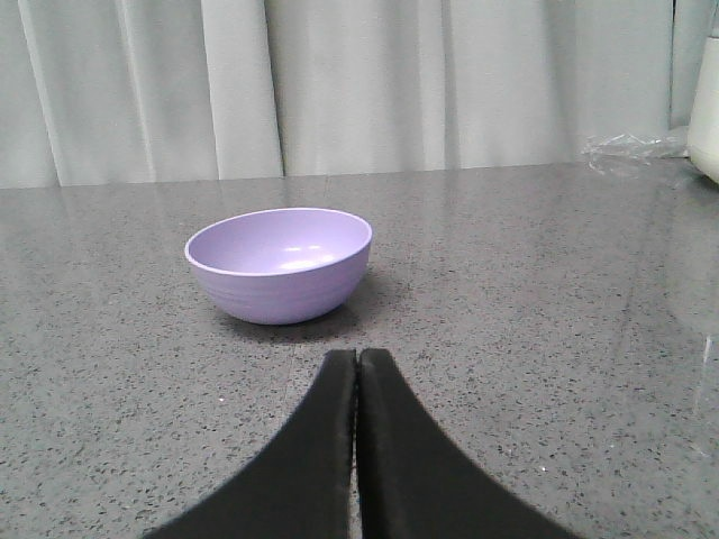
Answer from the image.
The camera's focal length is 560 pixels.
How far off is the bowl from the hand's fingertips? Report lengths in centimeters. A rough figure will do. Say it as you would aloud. twenty-three centimetres
